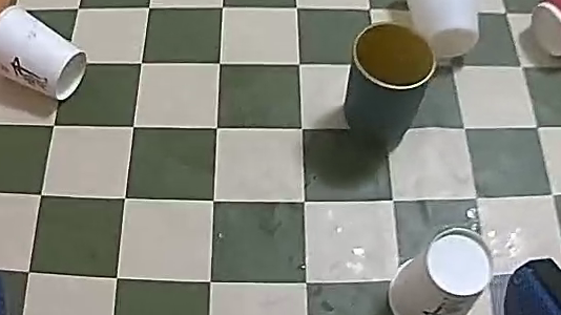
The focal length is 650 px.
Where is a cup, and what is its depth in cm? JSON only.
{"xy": [22, 46], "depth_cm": 56.6}
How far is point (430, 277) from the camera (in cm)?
41.8
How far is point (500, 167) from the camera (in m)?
0.556
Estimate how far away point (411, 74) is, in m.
0.529
